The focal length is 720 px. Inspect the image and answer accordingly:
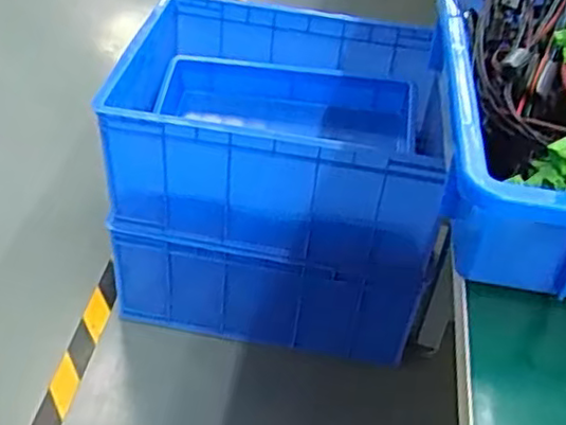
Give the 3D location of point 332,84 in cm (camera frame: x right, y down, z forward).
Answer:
(8.4, -21.7, 120.7)

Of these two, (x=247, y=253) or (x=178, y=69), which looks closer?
(x=247, y=253)

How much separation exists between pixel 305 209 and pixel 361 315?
0.215 metres

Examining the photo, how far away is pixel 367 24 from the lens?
1.199 metres

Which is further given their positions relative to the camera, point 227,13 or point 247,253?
point 227,13

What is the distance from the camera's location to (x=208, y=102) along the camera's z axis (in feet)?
4.196

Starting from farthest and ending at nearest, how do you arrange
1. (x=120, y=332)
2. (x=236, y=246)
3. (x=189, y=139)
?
(x=120, y=332), (x=236, y=246), (x=189, y=139)

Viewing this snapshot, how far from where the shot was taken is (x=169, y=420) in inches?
45.55

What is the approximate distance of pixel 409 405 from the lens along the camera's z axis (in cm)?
110.6

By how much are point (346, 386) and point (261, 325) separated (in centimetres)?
16.9

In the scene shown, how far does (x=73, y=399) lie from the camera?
1155mm

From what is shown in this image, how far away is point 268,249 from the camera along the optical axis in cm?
110.1

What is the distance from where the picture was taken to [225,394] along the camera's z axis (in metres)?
1.182

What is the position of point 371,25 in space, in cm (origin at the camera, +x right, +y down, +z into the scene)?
(15.0, -31.3, 119.5)

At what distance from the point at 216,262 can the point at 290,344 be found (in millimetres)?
202

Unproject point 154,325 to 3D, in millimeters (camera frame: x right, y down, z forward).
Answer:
(-220, 194, 1243)

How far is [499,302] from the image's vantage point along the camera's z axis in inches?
15.62

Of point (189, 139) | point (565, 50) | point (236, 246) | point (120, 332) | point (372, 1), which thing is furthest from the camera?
point (372, 1)

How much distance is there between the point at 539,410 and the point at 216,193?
2.454 feet

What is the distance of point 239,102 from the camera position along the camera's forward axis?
1.286 meters

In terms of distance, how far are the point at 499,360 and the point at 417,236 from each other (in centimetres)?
65.6

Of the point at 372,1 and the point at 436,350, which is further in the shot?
the point at 372,1

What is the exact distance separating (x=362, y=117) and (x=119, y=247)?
1.526 ft
